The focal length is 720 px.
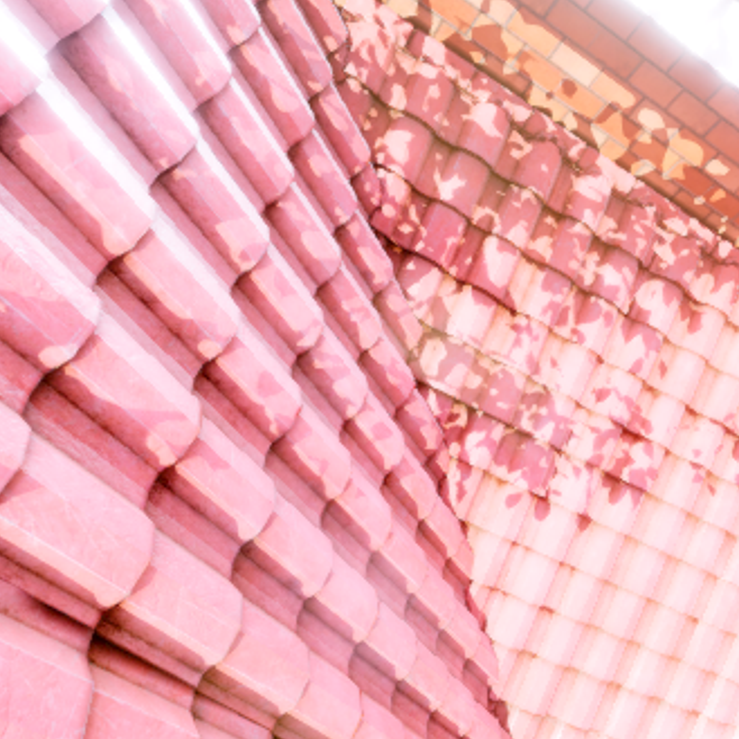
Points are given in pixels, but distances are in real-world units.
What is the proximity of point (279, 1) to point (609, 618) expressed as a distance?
3.51m

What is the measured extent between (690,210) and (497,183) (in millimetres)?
1123

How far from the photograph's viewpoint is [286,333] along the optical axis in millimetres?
2575

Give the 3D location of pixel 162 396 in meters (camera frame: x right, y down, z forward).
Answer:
(-0.51, 0.08, 1.85)

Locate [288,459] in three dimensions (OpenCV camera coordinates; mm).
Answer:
(-267, 319, 2447)

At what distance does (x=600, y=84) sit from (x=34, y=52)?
2679 mm

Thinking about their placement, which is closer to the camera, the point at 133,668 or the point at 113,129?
the point at 133,668

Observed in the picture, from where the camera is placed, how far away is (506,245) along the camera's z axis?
3.71 m

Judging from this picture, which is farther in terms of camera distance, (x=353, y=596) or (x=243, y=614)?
(x=353, y=596)

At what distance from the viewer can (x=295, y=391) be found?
8.02ft

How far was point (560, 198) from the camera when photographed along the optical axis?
3.84 metres

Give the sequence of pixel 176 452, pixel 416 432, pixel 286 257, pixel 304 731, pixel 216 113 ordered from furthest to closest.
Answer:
1. pixel 416 432
2. pixel 286 257
3. pixel 216 113
4. pixel 304 731
5. pixel 176 452

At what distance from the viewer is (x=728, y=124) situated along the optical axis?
3598mm

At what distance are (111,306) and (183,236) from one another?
1.34 ft

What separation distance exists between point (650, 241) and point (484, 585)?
2.09 m

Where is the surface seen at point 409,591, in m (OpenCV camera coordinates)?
(0.18, 0.99, 3.06)

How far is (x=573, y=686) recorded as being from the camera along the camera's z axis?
3.99m

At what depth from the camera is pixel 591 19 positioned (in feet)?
11.1

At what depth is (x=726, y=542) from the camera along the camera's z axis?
4223 millimetres

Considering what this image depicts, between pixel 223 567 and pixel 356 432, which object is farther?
pixel 356 432

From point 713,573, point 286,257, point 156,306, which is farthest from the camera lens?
point 713,573

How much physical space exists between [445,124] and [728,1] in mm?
1352

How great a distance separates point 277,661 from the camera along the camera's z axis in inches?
80.3
